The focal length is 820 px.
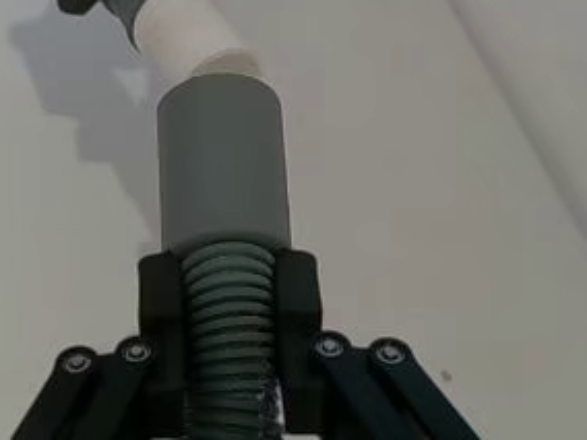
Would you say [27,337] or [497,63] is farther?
[497,63]

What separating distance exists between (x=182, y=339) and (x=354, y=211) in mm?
255

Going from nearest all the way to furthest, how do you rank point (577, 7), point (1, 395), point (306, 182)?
1. point (1, 395)
2. point (306, 182)
3. point (577, 7)

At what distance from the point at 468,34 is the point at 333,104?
0.147m

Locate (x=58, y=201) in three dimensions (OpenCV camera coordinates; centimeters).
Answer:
(-10.2, -0.8, 34.4)

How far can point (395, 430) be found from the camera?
0.143 m

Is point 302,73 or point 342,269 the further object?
point 302,73

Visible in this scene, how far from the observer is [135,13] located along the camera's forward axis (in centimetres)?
19.8

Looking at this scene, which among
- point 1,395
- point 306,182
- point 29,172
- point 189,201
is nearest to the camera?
point 189,201

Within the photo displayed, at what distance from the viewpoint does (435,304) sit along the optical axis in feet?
1.293

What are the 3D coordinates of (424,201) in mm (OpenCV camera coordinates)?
(67, -10, 434)

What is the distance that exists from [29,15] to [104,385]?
0.305m

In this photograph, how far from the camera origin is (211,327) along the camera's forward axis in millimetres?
166

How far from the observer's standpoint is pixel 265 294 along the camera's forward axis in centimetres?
16.9

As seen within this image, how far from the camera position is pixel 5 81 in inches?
14.54

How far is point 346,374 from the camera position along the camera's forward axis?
153 mm

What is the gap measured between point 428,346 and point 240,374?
0.228 m

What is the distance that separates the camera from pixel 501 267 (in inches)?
16.81

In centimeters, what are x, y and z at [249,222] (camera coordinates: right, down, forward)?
(-1.0, 0.0, 17.4)

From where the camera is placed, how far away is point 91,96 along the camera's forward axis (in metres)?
0.386

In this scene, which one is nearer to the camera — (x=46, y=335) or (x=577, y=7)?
(x=46, y=335)

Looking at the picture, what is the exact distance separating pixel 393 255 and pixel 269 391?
24.7 cm
